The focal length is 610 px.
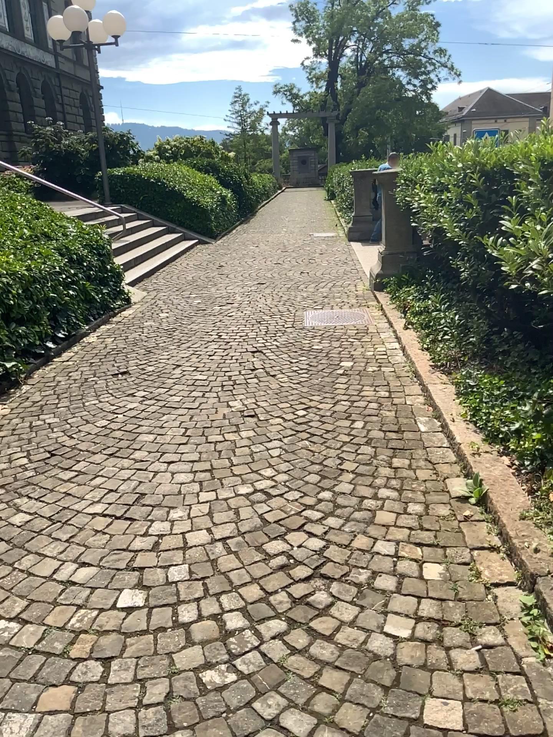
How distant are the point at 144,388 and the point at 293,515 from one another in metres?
2.09

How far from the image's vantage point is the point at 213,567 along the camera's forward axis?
7.60 ft

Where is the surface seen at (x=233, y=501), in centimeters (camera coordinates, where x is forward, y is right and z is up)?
(280, -19, -64)

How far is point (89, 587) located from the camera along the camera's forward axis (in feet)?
7.30

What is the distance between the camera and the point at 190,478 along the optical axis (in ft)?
9.94

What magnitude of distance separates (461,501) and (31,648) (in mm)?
1780

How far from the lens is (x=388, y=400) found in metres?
3.92

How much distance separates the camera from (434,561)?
7.54ft

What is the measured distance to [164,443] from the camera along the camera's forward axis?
3.44 meters

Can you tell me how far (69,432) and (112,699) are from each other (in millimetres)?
2181

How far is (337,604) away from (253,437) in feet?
4.82

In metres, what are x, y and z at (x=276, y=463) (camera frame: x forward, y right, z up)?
(3.15, 0.01, -0.53)

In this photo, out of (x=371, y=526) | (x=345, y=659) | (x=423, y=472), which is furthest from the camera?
(x=423, y=472)

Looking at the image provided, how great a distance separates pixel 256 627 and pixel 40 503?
1.34 m

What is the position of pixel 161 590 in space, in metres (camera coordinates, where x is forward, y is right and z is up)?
(2.19, -0.41, -0.82)

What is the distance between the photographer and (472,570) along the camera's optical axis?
7.31 feet

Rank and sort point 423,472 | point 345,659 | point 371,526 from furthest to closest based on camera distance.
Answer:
point 423,472
point 371,526
point 345,659

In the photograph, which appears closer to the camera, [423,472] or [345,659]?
[345,659]

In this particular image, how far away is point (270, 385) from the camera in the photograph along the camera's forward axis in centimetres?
427

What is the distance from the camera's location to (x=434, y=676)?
69.8 inches

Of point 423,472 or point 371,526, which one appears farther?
point 423,472

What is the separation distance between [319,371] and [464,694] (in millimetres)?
2935

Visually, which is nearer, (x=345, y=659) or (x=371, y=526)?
(x=345, y=659)
